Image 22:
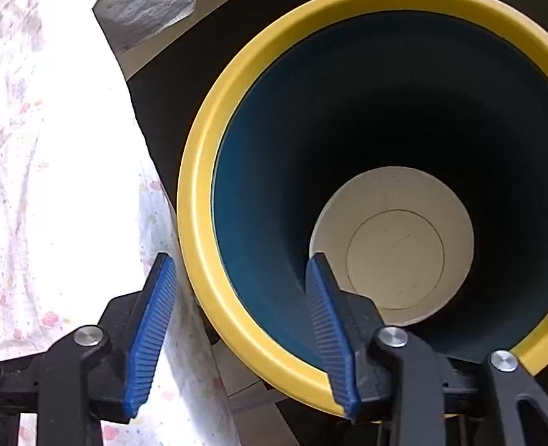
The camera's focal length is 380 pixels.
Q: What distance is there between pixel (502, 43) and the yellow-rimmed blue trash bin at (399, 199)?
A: Just about 153mm.
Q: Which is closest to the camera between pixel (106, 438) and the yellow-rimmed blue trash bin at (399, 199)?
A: Should be pixel (106, 438).
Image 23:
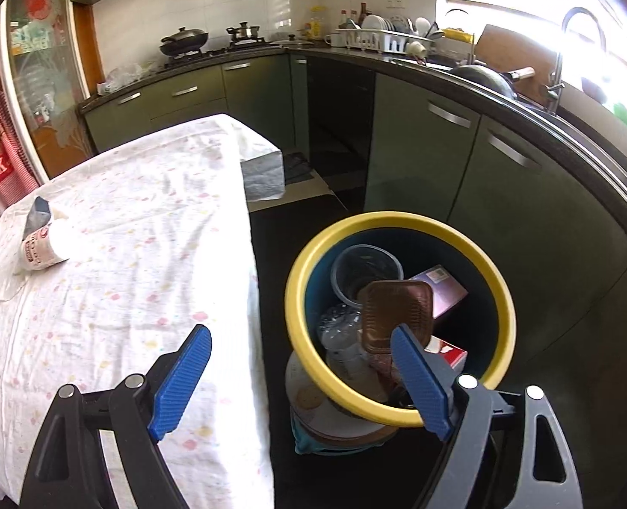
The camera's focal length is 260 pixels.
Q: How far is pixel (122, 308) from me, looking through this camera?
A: Depth: 164mm.
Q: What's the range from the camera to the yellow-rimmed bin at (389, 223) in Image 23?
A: 300mm from the camera.
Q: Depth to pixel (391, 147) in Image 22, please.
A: Somewhere near 291mm.
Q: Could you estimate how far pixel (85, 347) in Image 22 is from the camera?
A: Looks like 74mm.
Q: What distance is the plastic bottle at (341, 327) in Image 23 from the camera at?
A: The camera is 304mm from the plastic bottle at (341, 327) in Image 23.
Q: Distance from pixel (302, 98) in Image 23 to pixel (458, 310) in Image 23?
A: Approximately 1378mm.
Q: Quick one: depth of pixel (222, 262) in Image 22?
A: Its depth is about 195mm.
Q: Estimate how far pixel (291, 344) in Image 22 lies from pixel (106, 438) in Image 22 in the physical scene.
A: I'd say 99mm.
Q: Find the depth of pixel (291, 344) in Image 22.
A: The camera is 183mm from pixel (291, 344) in Image 22.
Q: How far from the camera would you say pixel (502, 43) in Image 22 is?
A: It's roughly 179mm from the lens.
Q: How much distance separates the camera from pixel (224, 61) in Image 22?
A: It's roughly 1062mm from the lens.
